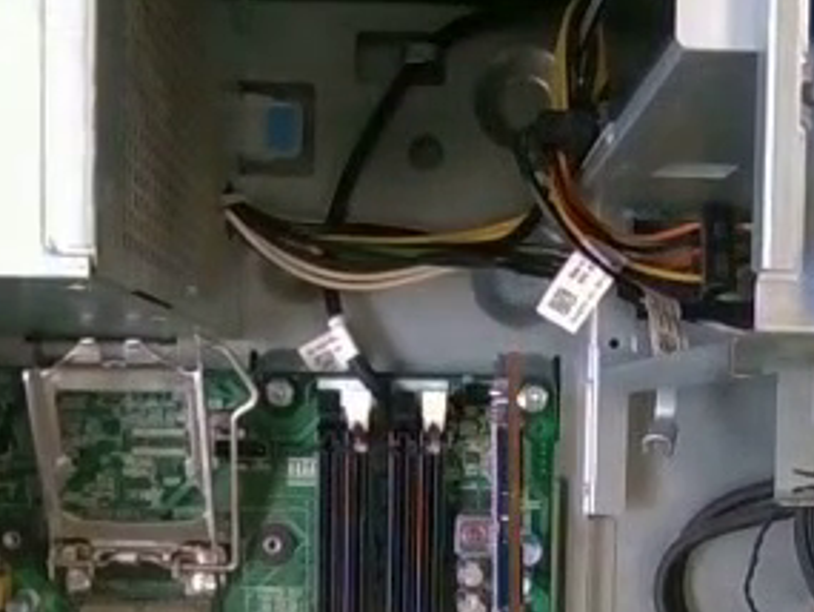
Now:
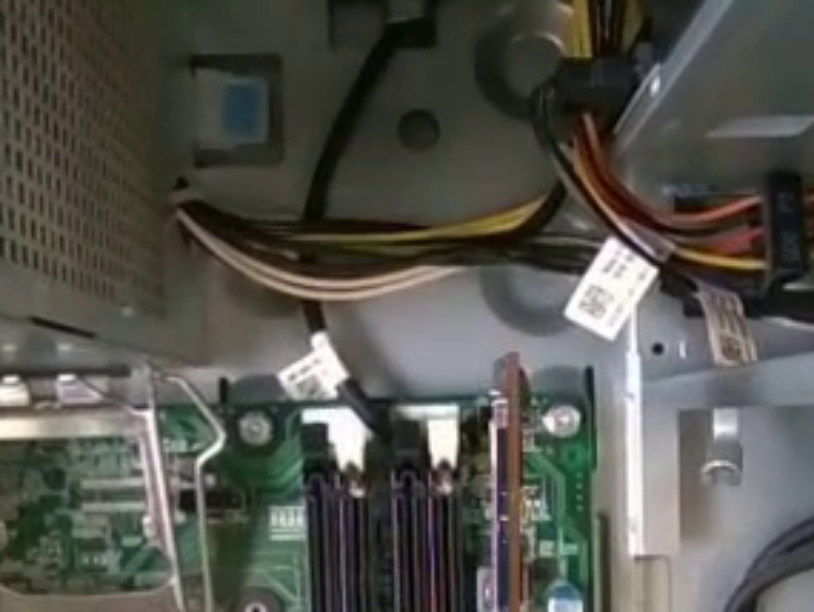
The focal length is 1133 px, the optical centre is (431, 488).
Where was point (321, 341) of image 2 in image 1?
[337, 323]
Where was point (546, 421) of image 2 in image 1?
[519, 399]
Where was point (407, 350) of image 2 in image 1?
[407, 334]
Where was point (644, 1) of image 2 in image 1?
[611, 60]
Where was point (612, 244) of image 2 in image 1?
[577, 256]
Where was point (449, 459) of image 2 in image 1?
[438, 424]
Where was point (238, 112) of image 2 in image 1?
[277, 130]
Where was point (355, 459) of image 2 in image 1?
[361, 420]
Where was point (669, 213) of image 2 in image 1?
[627, 233]
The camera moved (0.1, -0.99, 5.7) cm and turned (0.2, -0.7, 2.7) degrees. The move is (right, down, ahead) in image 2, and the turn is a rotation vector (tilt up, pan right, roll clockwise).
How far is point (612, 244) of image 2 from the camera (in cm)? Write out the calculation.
In image 1: (577, 256)
Lens distortion: small
Without the rotation = (577, 256) rotated by (-0.2, 0.7, -2.7) degrees = (580, 253)
Parallax in x = 580 − 612 = -32 px
Pixels from centre = 580 − 431 = 149 px
Depth = (focal length × move right − pixels from centre × move ahead) ÷ parallax = (1133 × 0.1 − 149 × 5.7) ÷ (-32) = (113.3 − 849.3) ÷ (-32) = -736 ÷ (-32) = 23.0 cm
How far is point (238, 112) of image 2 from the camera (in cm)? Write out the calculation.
In image 1: (277, 130)
Lens distortion: small
Without the rotation = (277, 130) rotated by (-0.2, 0.7, -2.7) degrees = (275, 142)
Parallax in x = 275 − 238 = 37 px
Pixels from centre = 275 − 431 = -156 px
Depth = (focal length × move right − pixels from centre × move ahead) ÷ parallax = (1133 × 0.1 − (-156) × 5.7) ÷ 37 = (113.3 − (-889.2)) ÷ 37 = 1002.5 ÷ 37 = 27.1 cm
